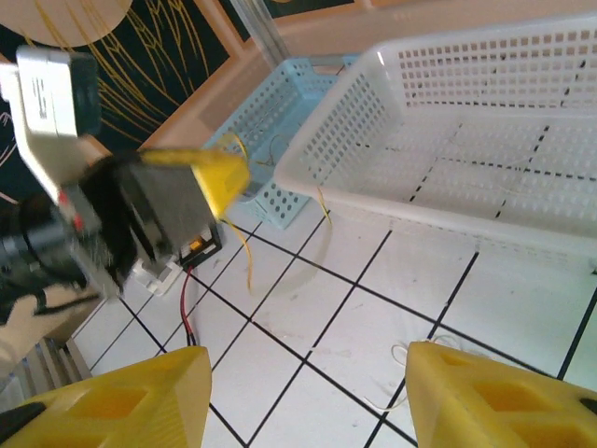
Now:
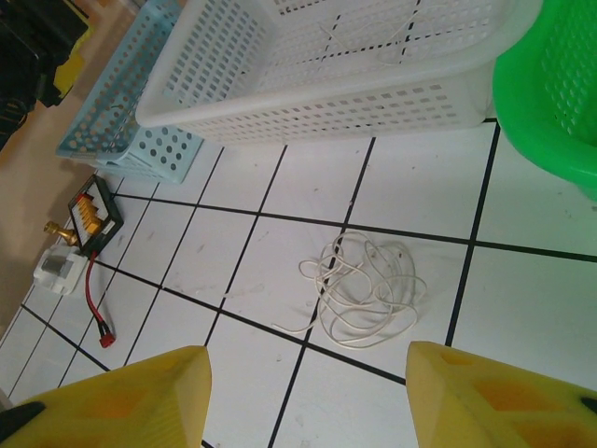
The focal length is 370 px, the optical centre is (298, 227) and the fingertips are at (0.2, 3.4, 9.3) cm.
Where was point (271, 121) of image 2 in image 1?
[384, 218]
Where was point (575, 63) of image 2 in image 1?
out of view
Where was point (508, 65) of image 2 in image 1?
out of view
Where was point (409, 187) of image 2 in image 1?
[504, 308]
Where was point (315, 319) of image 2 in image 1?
[397, 402]
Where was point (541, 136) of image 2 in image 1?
out of view
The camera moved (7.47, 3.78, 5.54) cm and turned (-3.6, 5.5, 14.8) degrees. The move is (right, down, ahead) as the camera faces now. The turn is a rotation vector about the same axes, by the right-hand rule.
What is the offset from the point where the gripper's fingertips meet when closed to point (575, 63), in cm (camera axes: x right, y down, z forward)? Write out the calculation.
Match in image 1: out of view, so can't triangulate
Depth by eye ~ 21.4 cm
Right of the camera ~ 16.2 cm
Down from the camera ~ -9.6 cm
From the fingertips = (right, down, depth) - fingertips = (16.2, -9.6, 21.4) - (0.2, 3.4, 9.3) = (16.0, -13.0, 12.1) cm
Between the fingers? no
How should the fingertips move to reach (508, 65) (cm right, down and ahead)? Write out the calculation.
Match in image 1: out of view, so can't triangulate
Depth by eye ~ 17.6 cm
Right of the camera ~ 10.2 cm
Down from the camera ~ -7.8 cm
From the fingertips = (right, down, depth) - fingertips = (10.2, -7.8, 17.6) - (0.2, 3.4, 9.3) = (10.0, -11.2, 8.3) cm
Between the fingers? no
